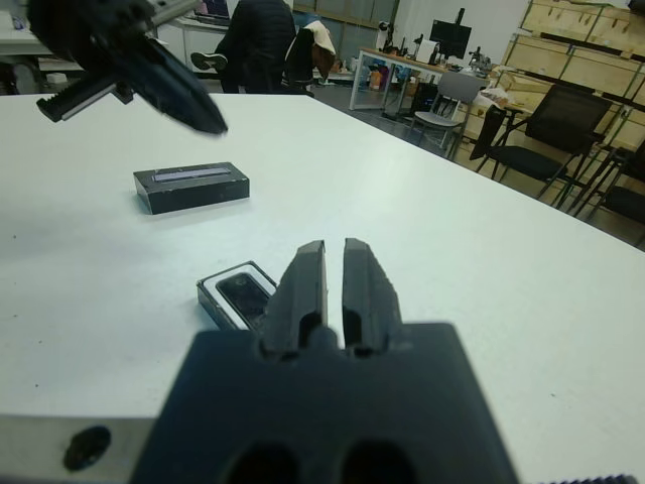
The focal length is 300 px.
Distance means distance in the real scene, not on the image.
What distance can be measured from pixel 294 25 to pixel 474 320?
240.5 centimetres

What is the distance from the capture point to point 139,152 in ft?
1.377

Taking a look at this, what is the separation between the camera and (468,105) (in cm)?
249.2

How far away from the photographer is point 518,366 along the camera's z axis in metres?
0.241

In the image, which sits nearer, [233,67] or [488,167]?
[233,67]

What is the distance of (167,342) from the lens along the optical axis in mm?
205

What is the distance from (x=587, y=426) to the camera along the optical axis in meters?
0.210

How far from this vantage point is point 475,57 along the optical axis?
3330mm

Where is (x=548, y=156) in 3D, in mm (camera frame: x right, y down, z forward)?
(1576, -743, 2168)

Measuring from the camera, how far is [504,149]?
7.024 feet

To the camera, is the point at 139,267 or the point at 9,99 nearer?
the point at 139,267

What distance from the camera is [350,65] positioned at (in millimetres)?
4375

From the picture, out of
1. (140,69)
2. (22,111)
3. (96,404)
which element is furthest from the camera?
(22,111)

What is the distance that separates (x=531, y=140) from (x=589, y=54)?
715mm

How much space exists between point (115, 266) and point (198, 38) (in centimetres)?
300.7

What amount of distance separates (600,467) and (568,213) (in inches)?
93.76

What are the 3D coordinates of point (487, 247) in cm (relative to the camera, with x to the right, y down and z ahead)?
(19.7, -1.4, 38.2)

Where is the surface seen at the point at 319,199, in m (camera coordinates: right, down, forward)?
(-0.017, -0.081, 0.405)

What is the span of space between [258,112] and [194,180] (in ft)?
1.357

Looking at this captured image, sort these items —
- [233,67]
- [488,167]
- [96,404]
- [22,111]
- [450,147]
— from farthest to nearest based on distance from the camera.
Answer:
[450,147] > [488,167] > [233,67] > [22,111] > [96,404]

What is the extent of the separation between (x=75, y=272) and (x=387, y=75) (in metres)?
4.711

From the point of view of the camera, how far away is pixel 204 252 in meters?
0.281

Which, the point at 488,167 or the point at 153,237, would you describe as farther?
the point at 488,167
